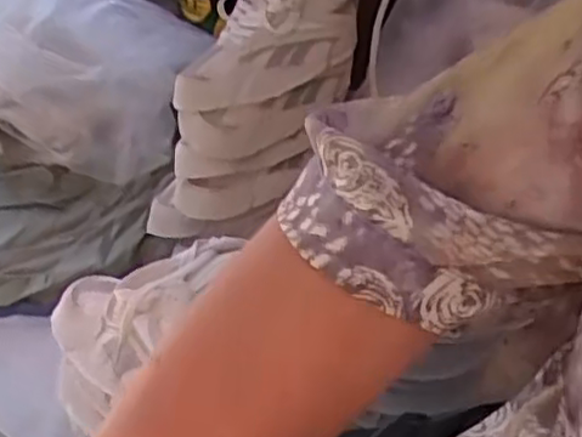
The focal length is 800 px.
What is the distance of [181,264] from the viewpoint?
1.978ft

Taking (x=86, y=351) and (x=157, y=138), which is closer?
(x=86, y=351)

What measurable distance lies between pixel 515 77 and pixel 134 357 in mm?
403

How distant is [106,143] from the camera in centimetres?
112.3

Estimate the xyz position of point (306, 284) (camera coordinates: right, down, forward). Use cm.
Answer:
(0.5, 2.2, 26.4)

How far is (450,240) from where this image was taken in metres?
0.242

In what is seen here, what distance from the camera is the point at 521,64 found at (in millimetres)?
246

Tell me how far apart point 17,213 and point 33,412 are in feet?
0.971

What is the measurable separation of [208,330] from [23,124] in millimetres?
863

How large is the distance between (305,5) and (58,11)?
0.499 m

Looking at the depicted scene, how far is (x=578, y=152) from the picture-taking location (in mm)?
228

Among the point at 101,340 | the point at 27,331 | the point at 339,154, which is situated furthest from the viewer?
the point at 27,331

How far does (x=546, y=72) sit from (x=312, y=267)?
0.094 metres

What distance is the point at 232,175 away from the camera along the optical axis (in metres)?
0.871

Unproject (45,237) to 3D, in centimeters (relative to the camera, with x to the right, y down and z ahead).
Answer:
(-31.6, 2.4, 102.8)

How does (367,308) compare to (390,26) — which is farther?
(390,26)

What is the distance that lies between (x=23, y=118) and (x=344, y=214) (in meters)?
0.886

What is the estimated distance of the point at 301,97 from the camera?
866 mm

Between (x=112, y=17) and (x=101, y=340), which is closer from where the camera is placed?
(x=101, y=340)

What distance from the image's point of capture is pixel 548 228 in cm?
24.0

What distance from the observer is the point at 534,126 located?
0.757 feet

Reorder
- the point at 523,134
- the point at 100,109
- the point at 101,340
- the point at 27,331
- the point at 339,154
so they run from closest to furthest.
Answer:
the point at 523,134 → the point at 339,154 → the point at 101,340 → the point at 27,331 → the point at 100,109

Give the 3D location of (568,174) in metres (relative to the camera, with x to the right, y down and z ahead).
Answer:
(0.079, -0.013, 0.228)
